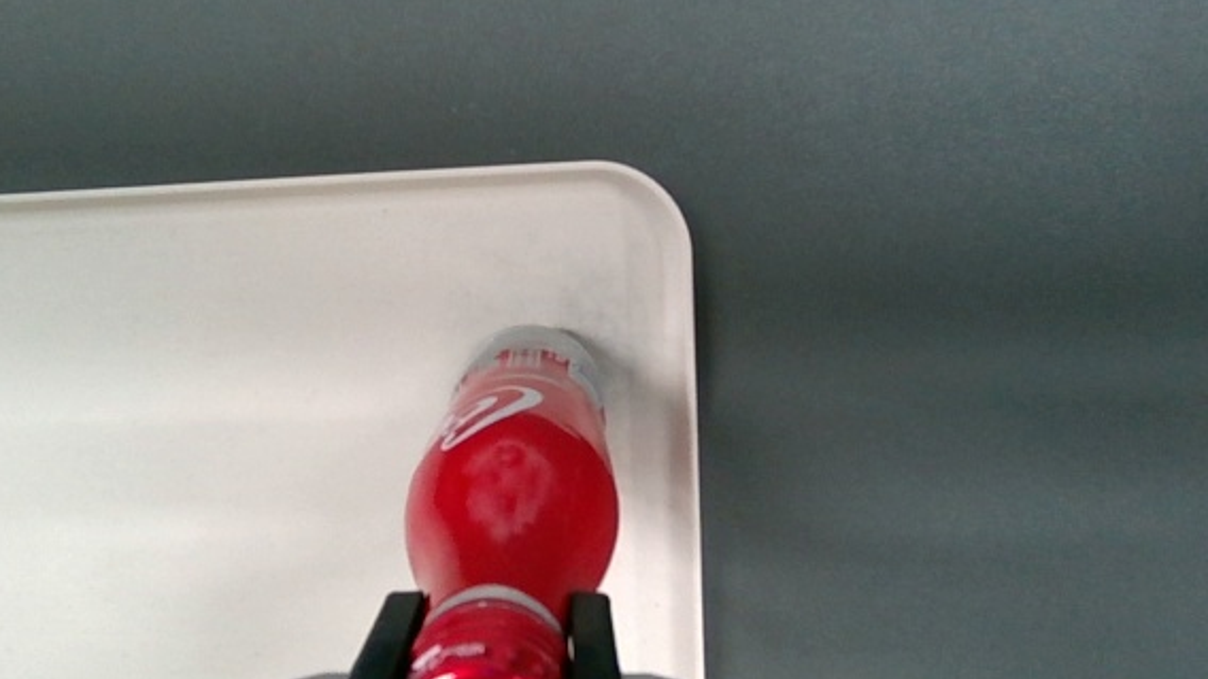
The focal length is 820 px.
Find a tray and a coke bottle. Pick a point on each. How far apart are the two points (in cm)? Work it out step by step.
Tray: at (169, 424), depth ≈ 31.2 cm
Coke bottle: at (509, 509), depth ≈ 16.6 cm
Gap in the image plane ≈ 13.5 cm
Depth gap = 31.2 - 16.6 = 14.6 cm
Distance = √(gap in the image plane² + depth gap²) = √(13.5² + 14.6²) = 19.9 cm
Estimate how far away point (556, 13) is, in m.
0.297
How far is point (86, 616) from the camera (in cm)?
31.9
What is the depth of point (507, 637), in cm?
12.2
